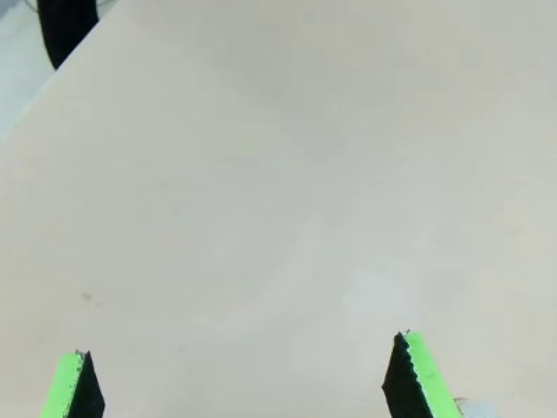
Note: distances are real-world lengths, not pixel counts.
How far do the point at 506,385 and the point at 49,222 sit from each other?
418mm

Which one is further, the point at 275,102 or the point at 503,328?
the point at 275,102

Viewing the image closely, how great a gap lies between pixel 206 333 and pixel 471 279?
0.222 meters

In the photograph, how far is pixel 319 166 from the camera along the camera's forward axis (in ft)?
1.417

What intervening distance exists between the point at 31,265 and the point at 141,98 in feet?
0.609

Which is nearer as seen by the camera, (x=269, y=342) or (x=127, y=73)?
(x=269, y=342)

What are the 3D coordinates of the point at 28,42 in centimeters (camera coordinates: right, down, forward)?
(-85.8, -59.7, 155.3)

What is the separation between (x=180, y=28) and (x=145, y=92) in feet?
0.266

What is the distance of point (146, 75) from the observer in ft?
1.527

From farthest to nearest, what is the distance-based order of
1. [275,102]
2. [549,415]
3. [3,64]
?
[3,64] > [275,102] > [549,415]

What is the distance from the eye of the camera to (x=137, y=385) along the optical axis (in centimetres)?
37.5

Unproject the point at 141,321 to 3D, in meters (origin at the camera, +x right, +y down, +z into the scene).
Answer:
(-0.110, 0.091, 0.391)

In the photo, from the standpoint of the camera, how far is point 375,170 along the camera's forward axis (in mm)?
430

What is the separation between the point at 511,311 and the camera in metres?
0.390

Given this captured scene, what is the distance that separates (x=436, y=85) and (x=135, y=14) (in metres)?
0.312

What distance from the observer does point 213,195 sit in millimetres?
425

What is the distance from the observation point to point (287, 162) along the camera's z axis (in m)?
0.434

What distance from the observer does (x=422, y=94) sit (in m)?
0.454

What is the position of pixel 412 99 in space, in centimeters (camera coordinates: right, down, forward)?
(12.6, -10.1, 45.3)

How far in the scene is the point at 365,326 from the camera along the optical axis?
0.388 metres

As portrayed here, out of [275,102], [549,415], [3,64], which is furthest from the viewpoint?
[3,64]

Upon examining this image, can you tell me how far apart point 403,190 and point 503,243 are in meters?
0.100

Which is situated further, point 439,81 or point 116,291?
point 439,81
